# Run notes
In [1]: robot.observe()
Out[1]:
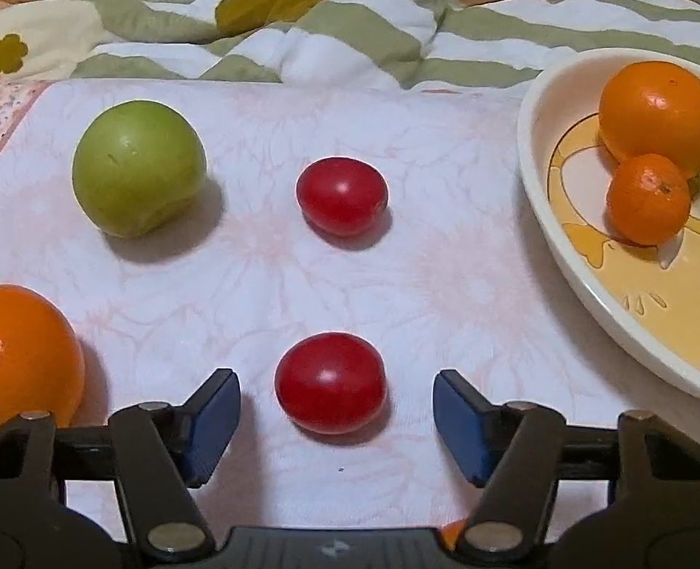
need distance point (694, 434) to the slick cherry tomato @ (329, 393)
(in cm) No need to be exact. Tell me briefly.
Straight-line distance, point (694, 434) to the slick cherry tomato @ (329, 393): 14 centimetres.
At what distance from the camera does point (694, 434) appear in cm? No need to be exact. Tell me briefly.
Point (694, 434) appears at a camera distance of 17 centimetres.
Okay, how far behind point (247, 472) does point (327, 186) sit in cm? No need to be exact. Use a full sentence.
Subtracting the depth of point (247, 472) from that of point (327, 186) gives 4 centimetres.
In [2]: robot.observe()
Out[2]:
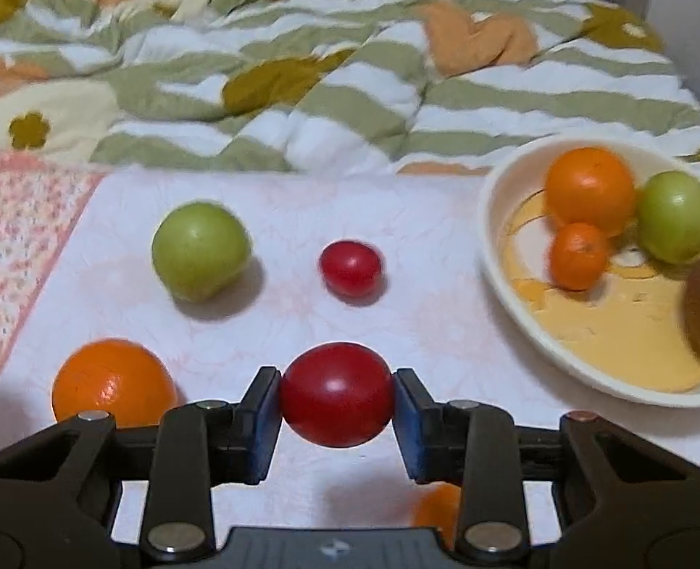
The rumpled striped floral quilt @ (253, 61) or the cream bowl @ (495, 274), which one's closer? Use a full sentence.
Weighing the cream bowl @ (495, 274) against the rumpled striped floral quilt @ (253, 61) for camera distance, the nearer is the cream bowl.
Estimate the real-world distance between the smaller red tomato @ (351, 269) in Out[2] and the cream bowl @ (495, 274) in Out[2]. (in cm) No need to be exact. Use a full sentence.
Measured point to point, the smaller red tomato @ (351, 269) in Out[2] and the cream bowl @ (495, 274) in Out[2] are 7 centimetres apart.
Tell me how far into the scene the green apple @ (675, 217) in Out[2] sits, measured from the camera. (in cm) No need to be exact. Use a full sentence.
The green apple @ (675, 217) in Out[2] sits 27 centimetres from the camera.
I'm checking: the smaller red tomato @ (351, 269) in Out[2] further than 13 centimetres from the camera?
Yep
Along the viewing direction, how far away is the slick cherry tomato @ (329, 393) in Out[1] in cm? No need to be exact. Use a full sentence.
The image puts the slick cherry tomato @ (329, 393) in Out[1] at a depth of 15 centimetres.
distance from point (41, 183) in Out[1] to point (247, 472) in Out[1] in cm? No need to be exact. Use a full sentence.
From point (41, 183) in Out[1] to point (247, 472) in Out[1] it is 17 centimetres.
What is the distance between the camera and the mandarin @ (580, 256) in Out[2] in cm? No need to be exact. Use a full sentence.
From the lens, the mandarin @ (580, 256) in Out[2] is about 27 centimetres away.
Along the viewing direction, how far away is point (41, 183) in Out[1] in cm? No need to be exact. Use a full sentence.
Relative to the camera, point (41, 183) in Out[1] sits at a depth of 23 centimetres.
